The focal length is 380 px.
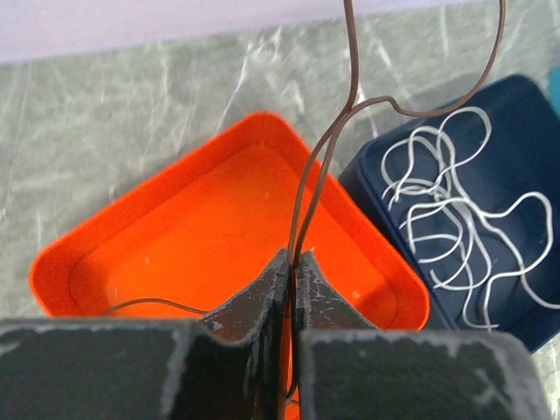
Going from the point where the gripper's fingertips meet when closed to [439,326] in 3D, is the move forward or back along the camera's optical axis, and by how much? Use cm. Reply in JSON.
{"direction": "forward", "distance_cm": 9.7}

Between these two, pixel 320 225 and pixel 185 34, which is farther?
pixel 185 34

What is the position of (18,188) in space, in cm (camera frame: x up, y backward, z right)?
(1.5, -28.8, -18.8)

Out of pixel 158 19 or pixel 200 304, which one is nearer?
pixel 200 304

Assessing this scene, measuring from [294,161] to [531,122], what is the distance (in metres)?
0.214

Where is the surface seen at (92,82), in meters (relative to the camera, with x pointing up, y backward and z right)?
(0.102, -0.314, -0.149)

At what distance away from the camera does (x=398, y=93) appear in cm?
34.6

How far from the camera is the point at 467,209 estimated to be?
311mm

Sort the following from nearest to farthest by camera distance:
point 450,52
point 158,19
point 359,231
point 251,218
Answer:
point 359,231 < point 251,218 < point 158,19 < point 450,52

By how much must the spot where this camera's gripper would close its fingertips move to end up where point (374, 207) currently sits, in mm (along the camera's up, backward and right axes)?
(20, -112, 59)

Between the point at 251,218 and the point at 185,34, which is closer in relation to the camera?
the point at 251,218

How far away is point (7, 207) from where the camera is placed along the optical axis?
284 millimetres

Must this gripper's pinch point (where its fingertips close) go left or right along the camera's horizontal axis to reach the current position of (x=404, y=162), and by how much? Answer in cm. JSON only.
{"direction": "right", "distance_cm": 10.2}

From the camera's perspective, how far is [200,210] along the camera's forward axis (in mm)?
295

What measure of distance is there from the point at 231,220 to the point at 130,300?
9.0 centimetres

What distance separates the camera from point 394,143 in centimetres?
30.9

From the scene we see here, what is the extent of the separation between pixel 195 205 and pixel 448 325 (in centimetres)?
20.1

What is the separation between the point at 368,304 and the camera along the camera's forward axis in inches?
11.45

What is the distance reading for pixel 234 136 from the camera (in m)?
0.269

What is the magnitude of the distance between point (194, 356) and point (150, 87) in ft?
1.050

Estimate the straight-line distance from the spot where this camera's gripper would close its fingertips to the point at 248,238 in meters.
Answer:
0.148

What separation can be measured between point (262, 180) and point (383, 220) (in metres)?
0.103

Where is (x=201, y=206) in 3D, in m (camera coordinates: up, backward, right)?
(0.002, -0.296, -0.059)

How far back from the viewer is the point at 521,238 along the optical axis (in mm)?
319

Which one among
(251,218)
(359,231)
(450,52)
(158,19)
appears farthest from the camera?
(450,52)

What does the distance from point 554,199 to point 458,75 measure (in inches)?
5.89

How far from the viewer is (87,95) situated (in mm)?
311
